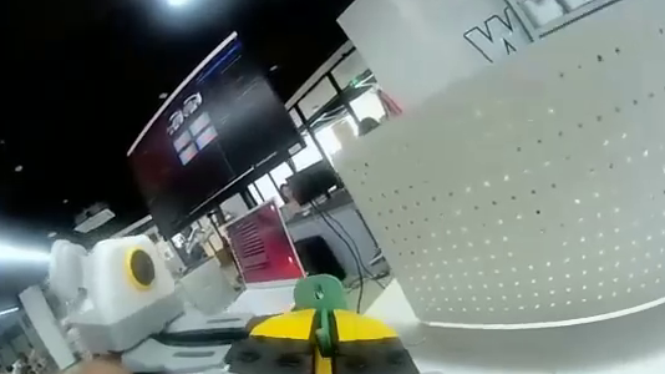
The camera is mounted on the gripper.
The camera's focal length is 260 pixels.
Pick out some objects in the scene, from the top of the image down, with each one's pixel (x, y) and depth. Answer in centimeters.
large black display screen: [226, 120], 61.2 cm
black computer monitor: [315, 181], 292.2 cm
black office chair: [314, 252], 264.1 cm

